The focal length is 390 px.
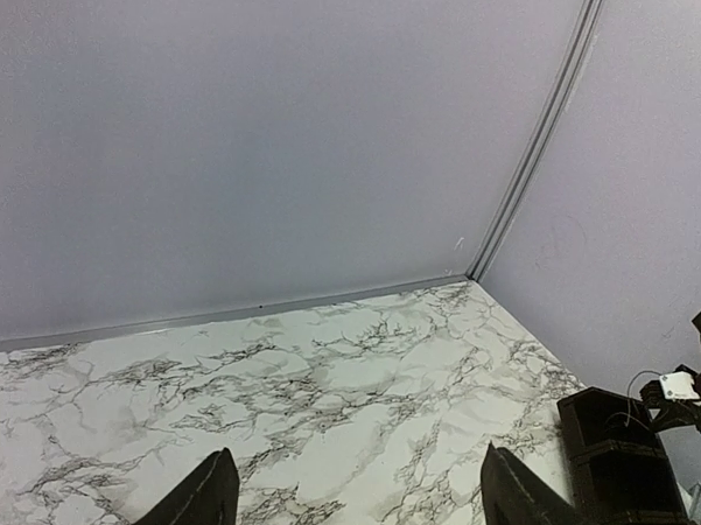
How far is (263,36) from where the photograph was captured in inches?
15.43

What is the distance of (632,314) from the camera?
2.066 feet

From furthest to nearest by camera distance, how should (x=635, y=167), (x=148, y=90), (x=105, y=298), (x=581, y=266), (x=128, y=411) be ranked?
1. (x=581, y=266)
2. (x=635, y=167)
3. (x=105, y=298)
4. (x=128, y=411)
5. (x=148, y=90)

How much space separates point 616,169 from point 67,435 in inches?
38.33

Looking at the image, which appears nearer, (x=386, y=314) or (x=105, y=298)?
(x=105, y=298)

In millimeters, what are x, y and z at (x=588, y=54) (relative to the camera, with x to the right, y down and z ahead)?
(496, -438, 643)

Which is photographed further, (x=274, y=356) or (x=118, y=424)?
(x=274, y=356)

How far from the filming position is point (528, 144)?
0.766 metres

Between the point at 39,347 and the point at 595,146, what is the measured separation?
3.345ft

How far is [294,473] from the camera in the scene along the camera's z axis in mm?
403

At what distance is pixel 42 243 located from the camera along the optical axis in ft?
1.253

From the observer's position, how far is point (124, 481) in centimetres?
32.7

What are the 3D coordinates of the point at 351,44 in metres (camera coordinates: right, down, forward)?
(0.001, -0.278, 0.452)

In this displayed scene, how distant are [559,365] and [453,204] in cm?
39.3

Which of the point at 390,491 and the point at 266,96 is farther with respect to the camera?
the point at 266,96

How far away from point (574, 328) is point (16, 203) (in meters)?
0.973

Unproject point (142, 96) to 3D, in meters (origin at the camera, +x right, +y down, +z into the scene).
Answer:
(-0.226, -0.181, 0.362)

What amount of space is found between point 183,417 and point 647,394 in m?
0.592

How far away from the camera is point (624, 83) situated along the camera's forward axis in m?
0.592

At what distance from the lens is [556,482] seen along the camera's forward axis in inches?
18.11

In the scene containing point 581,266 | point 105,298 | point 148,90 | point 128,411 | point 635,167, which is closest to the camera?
point 148,90

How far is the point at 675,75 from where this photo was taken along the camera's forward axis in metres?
0.500

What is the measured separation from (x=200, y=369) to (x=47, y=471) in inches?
9.64
